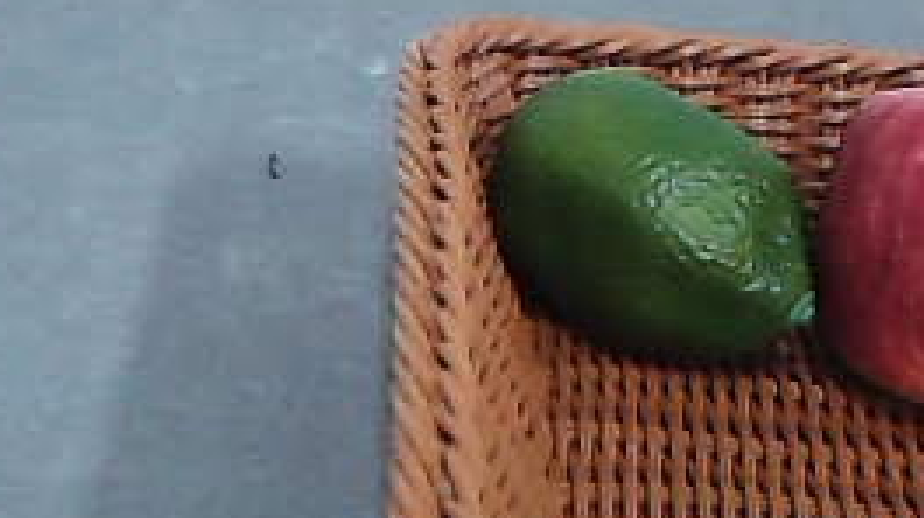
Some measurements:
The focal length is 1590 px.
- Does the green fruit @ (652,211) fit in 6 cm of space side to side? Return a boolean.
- false
